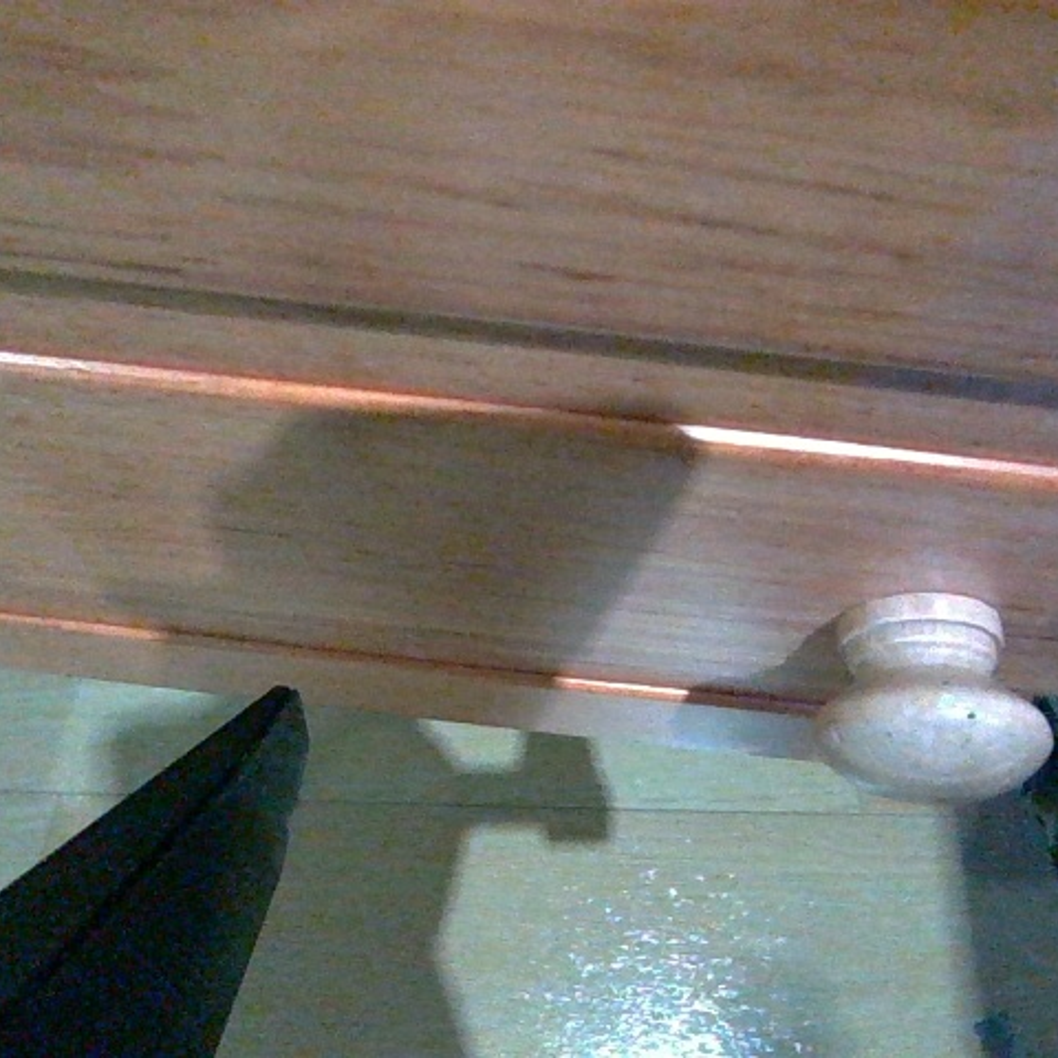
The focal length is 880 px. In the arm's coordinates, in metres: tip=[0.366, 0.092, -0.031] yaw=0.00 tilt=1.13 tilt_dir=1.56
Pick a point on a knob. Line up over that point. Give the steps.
Knob: at (924, 728)
Going straight down, the gripper lands at: (562, 1024)
Gap right in the image ≈ 0.023 m
Gap up in the image ≈ -0.008 m, after correcting for the viewing angle (in raw pixels, the point is above the landing spot)
Image right, in the arm's axes = (cos(yaw), sin(yaw)) = (cos(0.00), sin(0.00)) = (1.000, 0.000)
Image up, in the arm's axes = (-sin(yaw), cos(yaw)) = (0.000, 1.000)
Move = gap right × image right + gap up × image up = 0.023 × (1.000, 0.000) + (-0.008) × (0.000, 1.000) = (0.023, -0.008) m
Goal = tip + move = (0.366, 0.092) + (0.023, -0.008) = (0.389, 0.084) m
Length of the move = √(0.023² + (-0.008)²) = 0.024 m
Lined up to begin with (within 0.02 m)? 0.024 ≥ 0.02, so no
